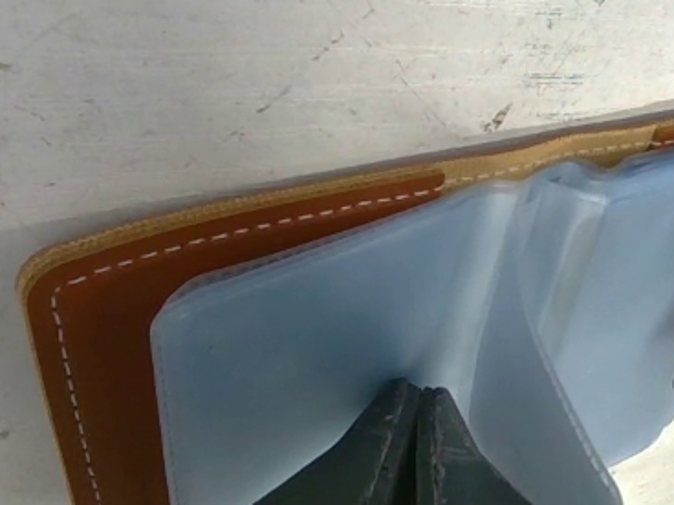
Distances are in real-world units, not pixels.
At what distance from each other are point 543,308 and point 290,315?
0.049 metres

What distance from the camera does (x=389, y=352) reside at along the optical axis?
132mm

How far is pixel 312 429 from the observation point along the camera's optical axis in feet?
0.437

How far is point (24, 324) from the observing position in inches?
4.02

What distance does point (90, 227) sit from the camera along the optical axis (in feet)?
0.330

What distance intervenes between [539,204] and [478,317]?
0.023 metres

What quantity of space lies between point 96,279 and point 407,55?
48 millimetres

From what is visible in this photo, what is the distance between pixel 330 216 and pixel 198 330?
2.4 centimetres

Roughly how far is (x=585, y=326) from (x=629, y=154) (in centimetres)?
3.5

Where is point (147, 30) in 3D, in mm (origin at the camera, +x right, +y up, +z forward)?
(-20, 23, 89)

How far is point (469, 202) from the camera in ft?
0.401

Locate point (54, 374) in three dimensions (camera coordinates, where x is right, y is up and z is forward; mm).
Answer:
(-36, -16, 106)

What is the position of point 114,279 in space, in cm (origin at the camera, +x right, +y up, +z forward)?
(-2.7, -0.3, 10.2)

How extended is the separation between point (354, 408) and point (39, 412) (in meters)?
0.049

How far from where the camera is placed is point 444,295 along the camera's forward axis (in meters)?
0.131

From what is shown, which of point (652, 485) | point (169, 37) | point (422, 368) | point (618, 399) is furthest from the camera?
point (652, 485)

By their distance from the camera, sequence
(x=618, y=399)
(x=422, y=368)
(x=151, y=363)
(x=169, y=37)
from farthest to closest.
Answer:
1. (x=618, y=399)
2. (x=422, y=368)
3. (x=151, y=363)
4. (x=169, y=37)

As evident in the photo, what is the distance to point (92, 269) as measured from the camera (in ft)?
0.330

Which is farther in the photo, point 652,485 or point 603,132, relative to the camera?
point 652,485

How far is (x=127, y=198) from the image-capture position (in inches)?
3.96

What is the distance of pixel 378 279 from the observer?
0.398ft

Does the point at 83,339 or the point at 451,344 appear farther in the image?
the point at 451,344

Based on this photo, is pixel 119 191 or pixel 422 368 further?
pixel 422 368
